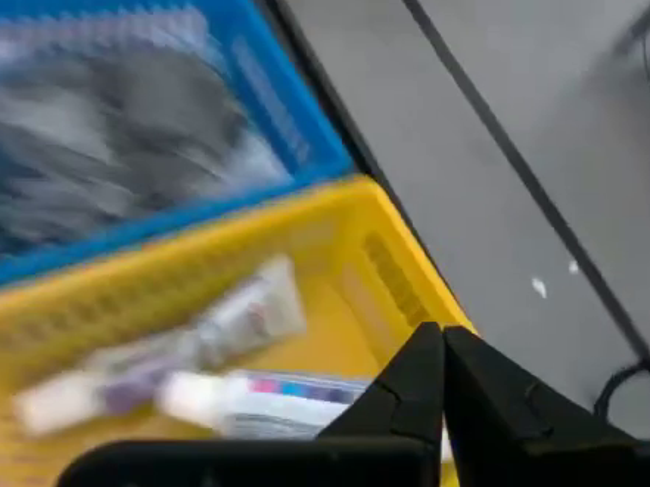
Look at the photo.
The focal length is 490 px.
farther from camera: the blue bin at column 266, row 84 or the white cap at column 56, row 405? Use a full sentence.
Comparing the white cap at column 56, row 405 and the blue bin at column 266, row 84, the more distant object is the blue bin.
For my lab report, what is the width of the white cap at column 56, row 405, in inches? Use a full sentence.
In reality, the white cap at column 56, row 405 is 0.7 in wide.
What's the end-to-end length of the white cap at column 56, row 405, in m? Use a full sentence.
In the real world, the longest dimension of the white cap at column 56, row 405 is about 0.027 m.
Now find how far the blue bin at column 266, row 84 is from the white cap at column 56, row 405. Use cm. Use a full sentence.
The white cap at column 56, row 405 and the blue bin at column 266, row 84 are 14.2 cm apart.
